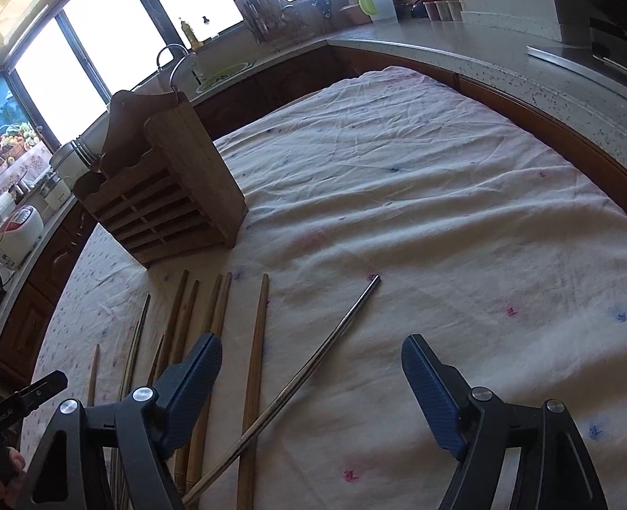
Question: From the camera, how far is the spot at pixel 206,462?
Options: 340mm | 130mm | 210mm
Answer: 130mm

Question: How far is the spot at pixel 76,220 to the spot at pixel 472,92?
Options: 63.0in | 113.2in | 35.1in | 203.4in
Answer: 63.0in

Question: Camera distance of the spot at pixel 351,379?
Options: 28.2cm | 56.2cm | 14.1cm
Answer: 14.1cm

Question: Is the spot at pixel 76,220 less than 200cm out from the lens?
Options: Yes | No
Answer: Yes

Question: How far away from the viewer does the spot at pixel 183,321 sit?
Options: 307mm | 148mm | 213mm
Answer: 213mm

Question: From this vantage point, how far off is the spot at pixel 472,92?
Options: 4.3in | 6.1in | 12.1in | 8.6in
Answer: 12.1in

